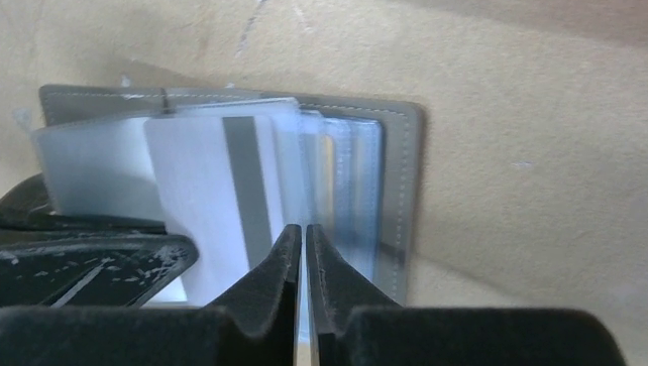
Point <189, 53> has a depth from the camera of 17cm.
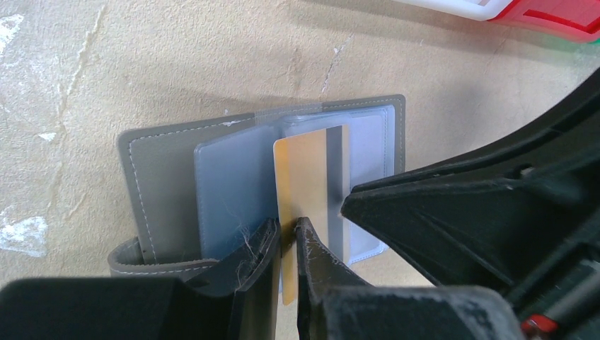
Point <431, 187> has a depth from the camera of 13cm.
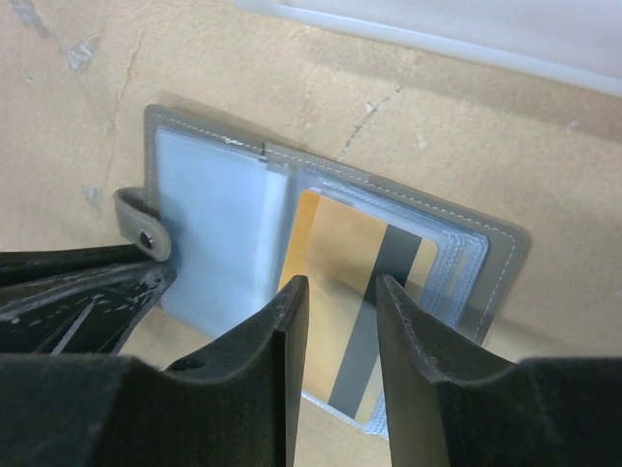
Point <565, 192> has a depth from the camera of 12cm.
